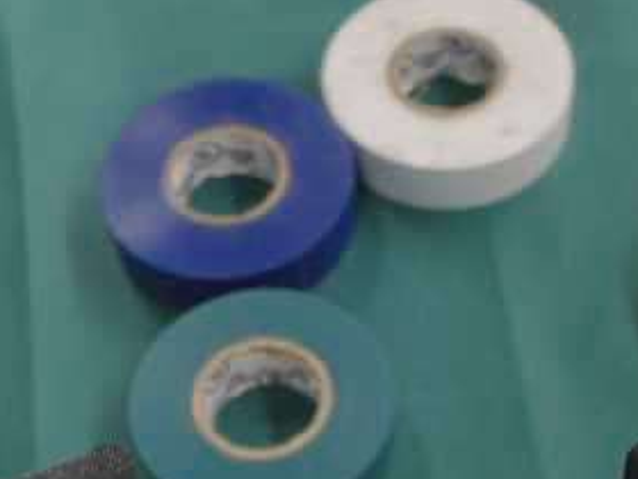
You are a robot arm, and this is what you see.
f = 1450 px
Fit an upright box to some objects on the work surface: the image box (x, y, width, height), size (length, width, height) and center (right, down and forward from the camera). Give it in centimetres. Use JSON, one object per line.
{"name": "blue tape roll", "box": [103, 80, 255, 226], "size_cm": [7.4, 7.1, 1.8], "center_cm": [-2.6, -1.1, 43.4]}

